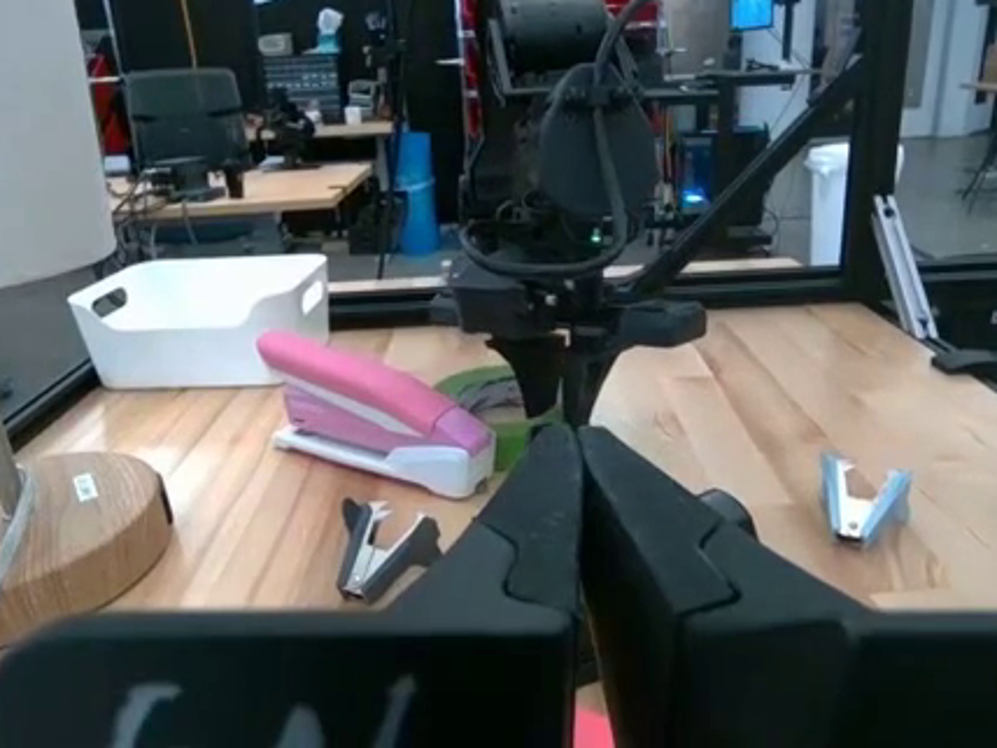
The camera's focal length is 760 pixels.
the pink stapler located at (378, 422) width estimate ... 7cm
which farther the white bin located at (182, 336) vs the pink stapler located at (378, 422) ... the white bin
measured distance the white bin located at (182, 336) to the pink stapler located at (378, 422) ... 23cm
